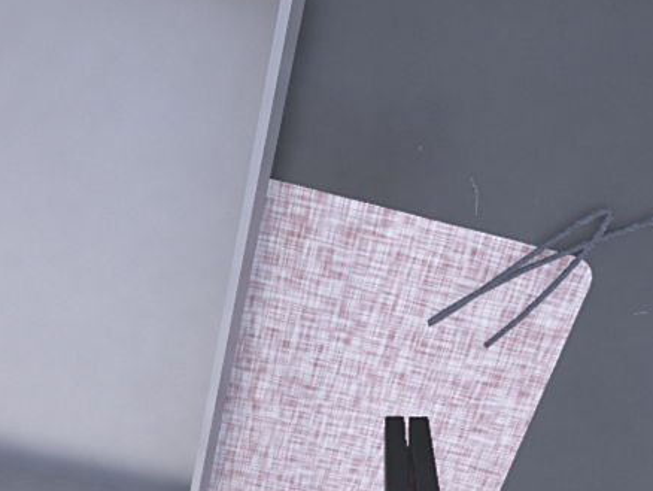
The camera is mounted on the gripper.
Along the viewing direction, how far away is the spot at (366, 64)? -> 22.6cm
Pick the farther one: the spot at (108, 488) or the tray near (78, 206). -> the spot at (108, 488)
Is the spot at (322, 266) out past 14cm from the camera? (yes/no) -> yes
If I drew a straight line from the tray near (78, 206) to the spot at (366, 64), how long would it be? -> 15.8cm
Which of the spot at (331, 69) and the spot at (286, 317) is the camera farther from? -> the spot at (286, 317)
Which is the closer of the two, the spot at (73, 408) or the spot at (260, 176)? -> the spot at (260, 176)
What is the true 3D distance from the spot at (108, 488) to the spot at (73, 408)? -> 5.9cm
